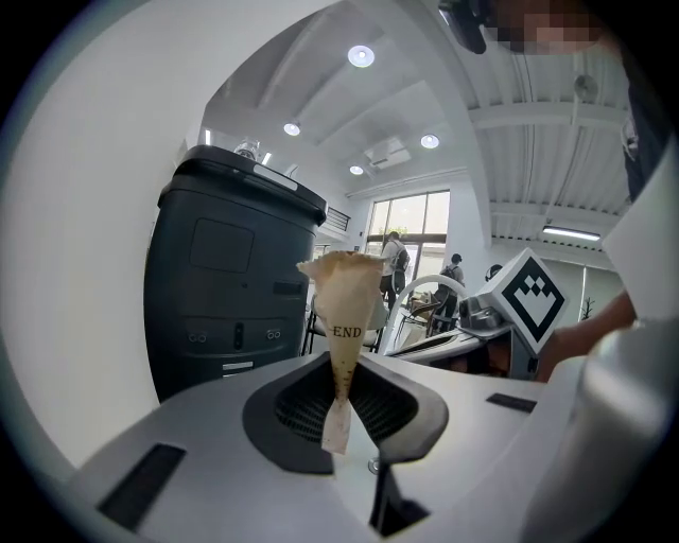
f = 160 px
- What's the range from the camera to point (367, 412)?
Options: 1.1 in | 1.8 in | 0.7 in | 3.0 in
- 3.0 in
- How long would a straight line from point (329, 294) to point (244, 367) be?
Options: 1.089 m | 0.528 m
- 0.528 m
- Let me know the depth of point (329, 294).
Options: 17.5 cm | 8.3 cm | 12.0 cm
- 8.3 cm
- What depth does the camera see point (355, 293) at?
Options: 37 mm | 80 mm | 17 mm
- 80 mm
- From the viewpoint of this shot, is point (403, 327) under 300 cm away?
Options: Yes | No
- Yes
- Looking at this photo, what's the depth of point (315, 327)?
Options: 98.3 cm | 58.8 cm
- 98.3 cm
